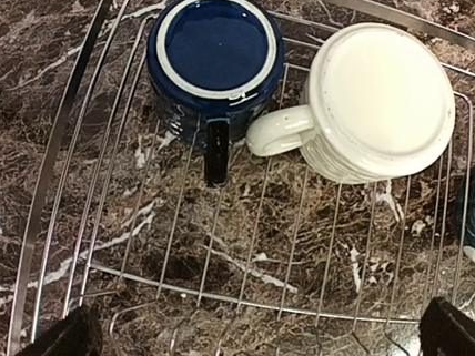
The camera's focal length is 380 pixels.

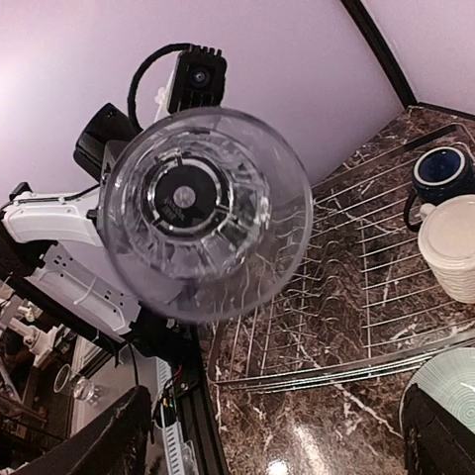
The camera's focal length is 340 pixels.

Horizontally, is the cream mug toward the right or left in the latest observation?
right
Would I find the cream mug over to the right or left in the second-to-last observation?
right
